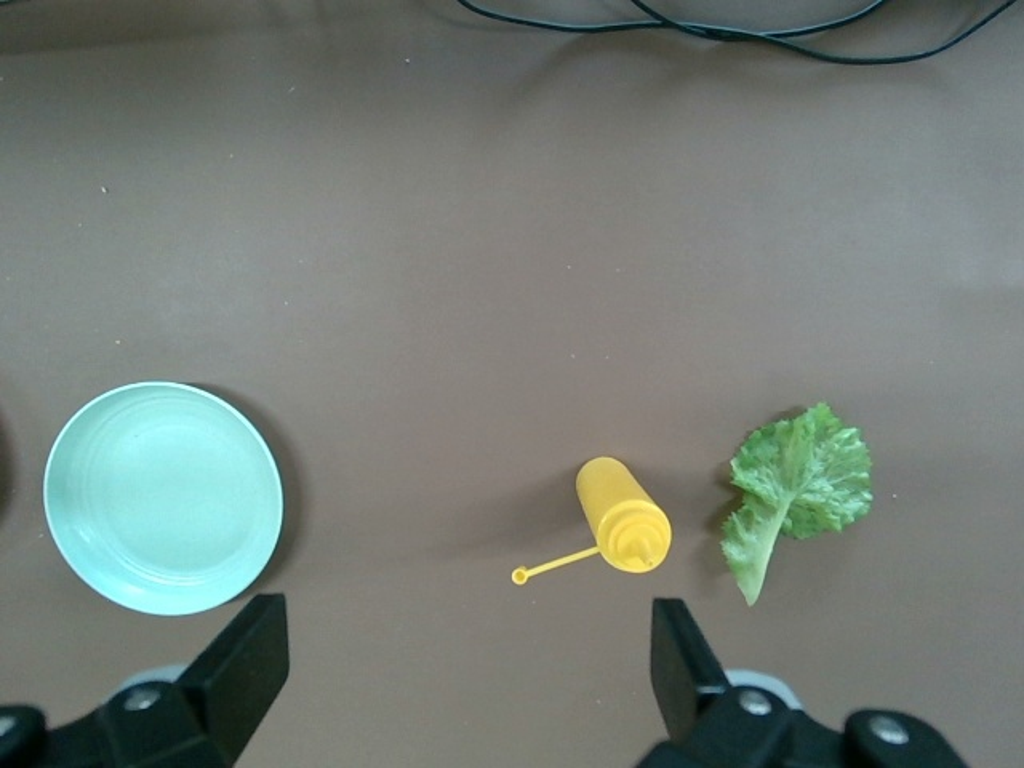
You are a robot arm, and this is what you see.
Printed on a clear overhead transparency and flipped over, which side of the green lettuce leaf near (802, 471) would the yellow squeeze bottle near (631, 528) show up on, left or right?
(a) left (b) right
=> (b) right
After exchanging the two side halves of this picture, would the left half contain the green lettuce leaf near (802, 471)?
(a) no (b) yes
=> (b) yes
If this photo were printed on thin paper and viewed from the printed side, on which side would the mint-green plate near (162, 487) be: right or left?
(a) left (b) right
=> (a) left
